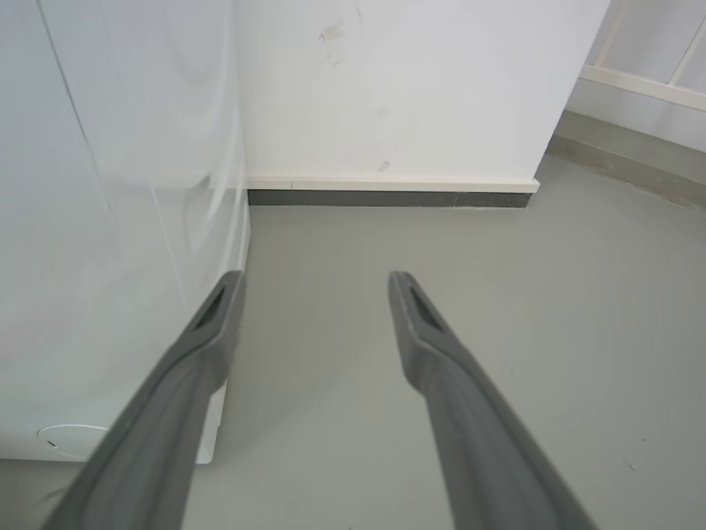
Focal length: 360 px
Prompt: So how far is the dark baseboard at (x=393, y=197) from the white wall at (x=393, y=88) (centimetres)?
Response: 24.5

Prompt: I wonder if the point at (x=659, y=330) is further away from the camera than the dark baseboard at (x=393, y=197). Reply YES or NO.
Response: NO

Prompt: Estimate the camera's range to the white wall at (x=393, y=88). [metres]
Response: 0.724

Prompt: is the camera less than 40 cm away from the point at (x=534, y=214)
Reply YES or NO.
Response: NO

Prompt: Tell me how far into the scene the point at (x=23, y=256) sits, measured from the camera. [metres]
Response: 0.178

